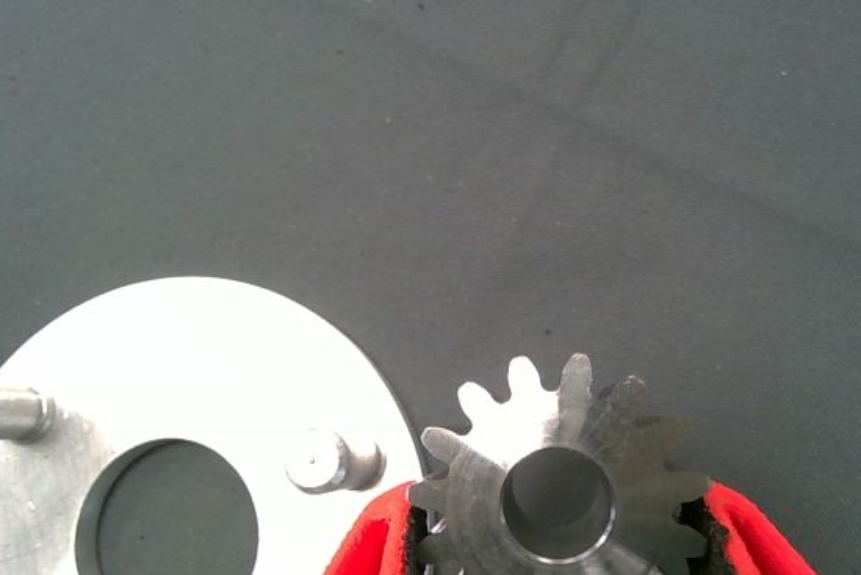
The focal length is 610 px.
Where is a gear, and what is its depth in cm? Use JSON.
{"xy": [564, 561], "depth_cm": 8.0}
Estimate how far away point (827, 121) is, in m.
0.16
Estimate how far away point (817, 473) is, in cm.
14.6
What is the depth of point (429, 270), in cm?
16.2
